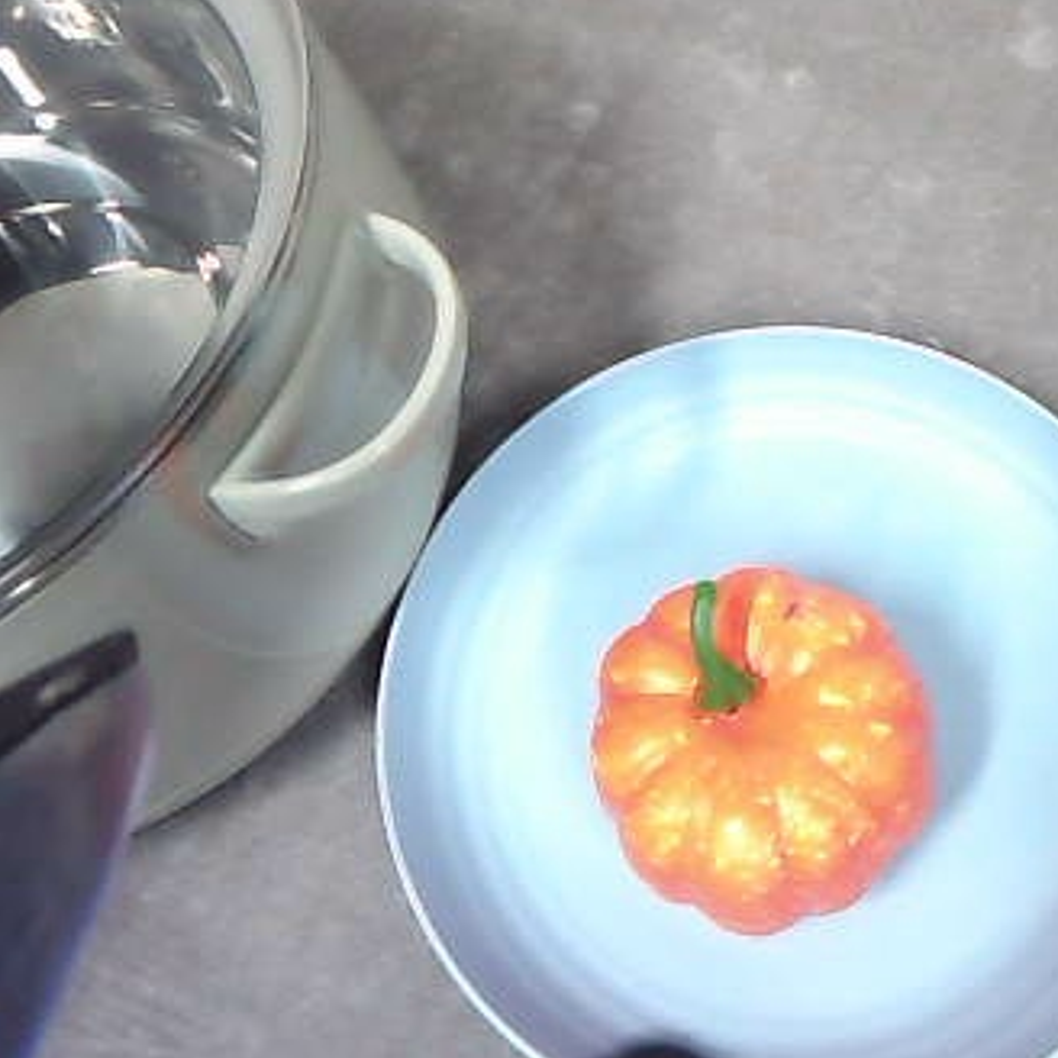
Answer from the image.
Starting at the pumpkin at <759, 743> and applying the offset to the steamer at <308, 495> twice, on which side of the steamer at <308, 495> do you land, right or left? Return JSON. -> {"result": "left"}
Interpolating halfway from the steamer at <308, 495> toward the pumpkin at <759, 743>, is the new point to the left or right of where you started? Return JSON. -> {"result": "right"}
